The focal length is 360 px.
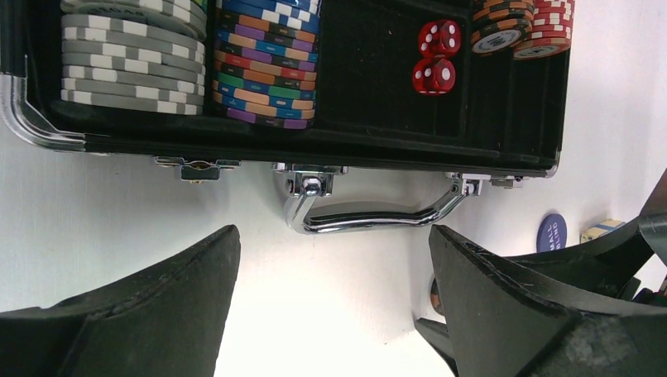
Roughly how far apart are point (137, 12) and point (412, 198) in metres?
0.172

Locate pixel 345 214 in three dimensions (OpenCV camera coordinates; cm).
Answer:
(0.7, 1.4, 19.1)

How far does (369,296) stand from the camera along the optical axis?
212 mm

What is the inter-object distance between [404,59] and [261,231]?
0.124m

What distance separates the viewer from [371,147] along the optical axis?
0.157m

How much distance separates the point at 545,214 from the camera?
0.316 m

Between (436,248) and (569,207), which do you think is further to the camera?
(569,207)

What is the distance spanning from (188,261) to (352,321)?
0.130 m

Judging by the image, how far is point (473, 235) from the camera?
0.857 feet

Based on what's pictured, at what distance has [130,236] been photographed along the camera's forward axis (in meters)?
0.143

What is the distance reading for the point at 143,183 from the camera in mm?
144

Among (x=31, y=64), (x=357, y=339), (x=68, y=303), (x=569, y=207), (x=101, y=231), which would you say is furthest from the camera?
(x=569, y=207)

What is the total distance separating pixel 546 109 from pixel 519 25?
8.2cm

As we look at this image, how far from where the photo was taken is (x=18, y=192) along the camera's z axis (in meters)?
0.124

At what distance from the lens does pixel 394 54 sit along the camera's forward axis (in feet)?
0.649

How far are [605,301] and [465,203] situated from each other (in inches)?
7.41

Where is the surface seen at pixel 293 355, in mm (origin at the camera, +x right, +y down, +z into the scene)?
(-21, 88, 187)

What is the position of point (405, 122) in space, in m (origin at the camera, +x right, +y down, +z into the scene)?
(0.042, -0.038, 0.206)

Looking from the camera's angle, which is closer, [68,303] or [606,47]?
[68,303]

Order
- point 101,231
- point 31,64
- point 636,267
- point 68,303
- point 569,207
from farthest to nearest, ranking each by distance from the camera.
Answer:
1. point 569,207
2. point 636,267
3. point 101,231
4. point 31,64
5. point 68,303

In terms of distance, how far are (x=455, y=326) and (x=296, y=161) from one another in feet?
0.269

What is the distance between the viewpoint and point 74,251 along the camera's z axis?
0.437 feet

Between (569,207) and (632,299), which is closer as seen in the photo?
(632,299)
